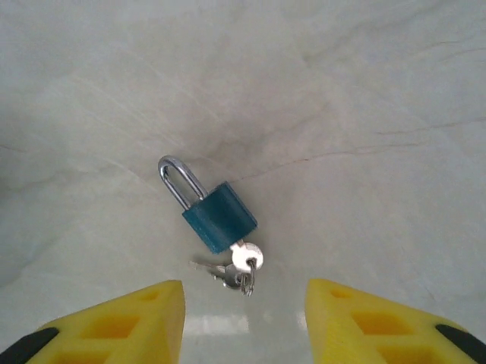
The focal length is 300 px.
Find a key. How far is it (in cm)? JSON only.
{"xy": [245, 252], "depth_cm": 13.6}
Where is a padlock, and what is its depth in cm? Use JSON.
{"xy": [218, 216], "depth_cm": 12.7}
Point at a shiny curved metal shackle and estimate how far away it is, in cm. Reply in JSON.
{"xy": [168, 161], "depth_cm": 13.6}
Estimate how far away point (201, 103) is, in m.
0.134
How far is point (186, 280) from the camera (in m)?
0.144
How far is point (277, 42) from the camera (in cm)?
13.1
